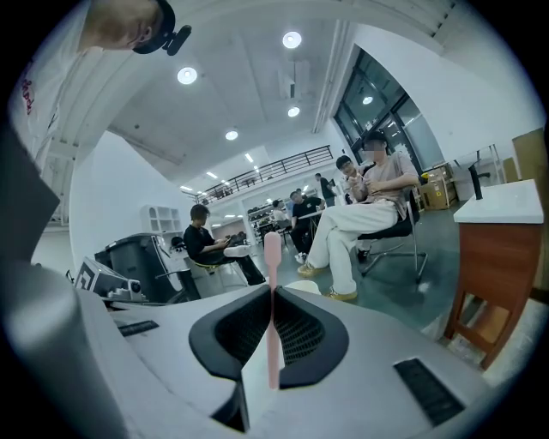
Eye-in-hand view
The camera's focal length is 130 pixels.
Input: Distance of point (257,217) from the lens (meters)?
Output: 5.831 meters or so.
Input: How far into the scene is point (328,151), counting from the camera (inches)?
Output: The depth is 226.0 inches.
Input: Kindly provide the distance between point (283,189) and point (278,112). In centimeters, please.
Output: Approximately 355.6 centimeters.
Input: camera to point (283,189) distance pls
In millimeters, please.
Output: I'd say 6032 millimeters.
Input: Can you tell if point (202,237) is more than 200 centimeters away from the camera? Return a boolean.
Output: false
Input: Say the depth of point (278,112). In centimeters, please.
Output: About 479.6 centimeters.
